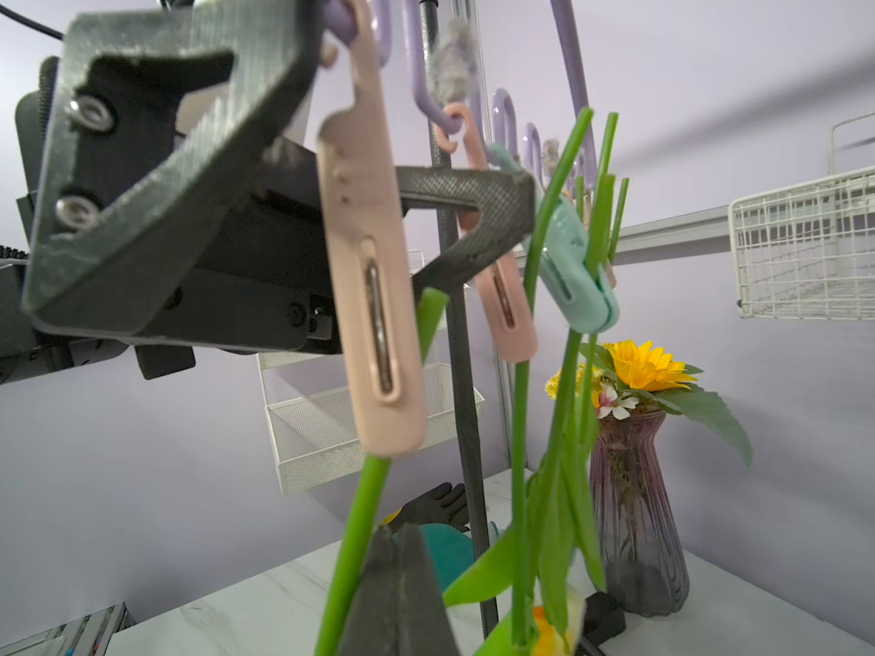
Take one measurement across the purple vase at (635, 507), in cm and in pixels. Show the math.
Actual span ≈ 20.2 cm
Edges: (623, 420), (652, 615)
Span in pixels = √((652 − 623)² + (615 − 420)²) = 197 px
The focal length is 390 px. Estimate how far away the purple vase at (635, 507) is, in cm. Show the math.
Distance = focal length × actual span ÷ span in pixels = 390 × 20.2 ÷ 197 = 40.0 cm
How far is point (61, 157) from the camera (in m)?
0.080
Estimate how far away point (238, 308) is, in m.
0.118
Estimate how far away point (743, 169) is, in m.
0.402
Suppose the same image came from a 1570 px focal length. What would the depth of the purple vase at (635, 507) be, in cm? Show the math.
Distance = focal length × actual span ÷ span in pixels = 1570 × 20.2 ÷ 197 = 161.0 cm
